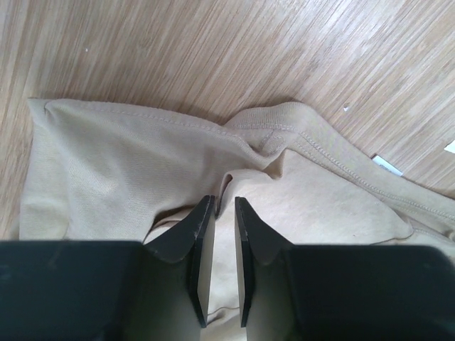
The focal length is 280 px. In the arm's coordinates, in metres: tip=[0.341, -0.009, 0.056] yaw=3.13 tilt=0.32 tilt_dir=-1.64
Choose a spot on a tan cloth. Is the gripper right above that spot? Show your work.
Tan cloth: at (107, 171)
Spot straight below the gripper: (223, 181)
Error right in the image ≈ -0.067 m
Error up in the image ≈ 0.008 m
Image right, in the arm's axes = (cos(yaw), sin(yaw)) = (cos(3.13), sin(3.13)) = (-1.000, 0.012)
Image up, in the arm's axes = (-sin(yaw), cos(yaw)) = (-0.012, -1.000)
Move = error right · image right + error up · image up = -0.067 · (-1.000, 0.012) + 0.008 · (-0.012, -1.000) = (0.067, -0.009) m
New position = tip + move = (0.341, -0.009) + (0.067, -0.009) = (0.408, -0.018) m
Distance to move = √(0.067² + (-0.009)²) = 0.068 m
Lined up (within 0.02 m)? 0.068 ≥ 0.02, so no
